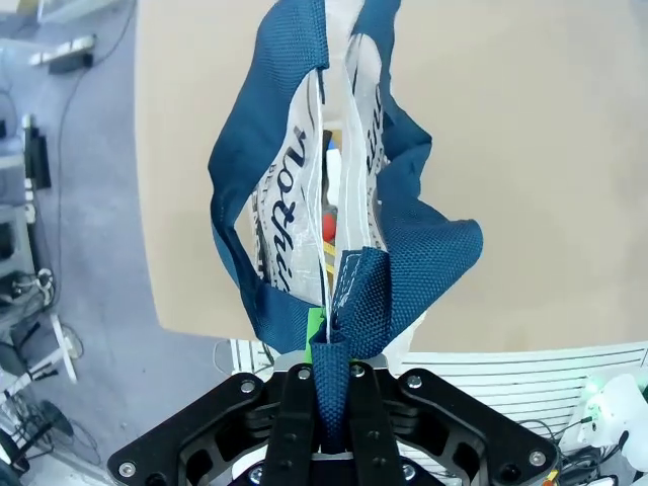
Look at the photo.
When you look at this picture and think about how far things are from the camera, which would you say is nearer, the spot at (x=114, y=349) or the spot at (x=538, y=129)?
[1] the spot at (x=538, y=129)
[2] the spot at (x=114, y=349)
1
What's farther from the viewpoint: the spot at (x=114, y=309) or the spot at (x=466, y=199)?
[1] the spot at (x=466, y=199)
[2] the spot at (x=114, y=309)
2
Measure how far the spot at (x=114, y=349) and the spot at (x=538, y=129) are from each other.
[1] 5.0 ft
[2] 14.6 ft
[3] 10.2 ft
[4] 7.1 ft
4
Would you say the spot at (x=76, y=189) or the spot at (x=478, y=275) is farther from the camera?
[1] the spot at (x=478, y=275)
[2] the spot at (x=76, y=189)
2
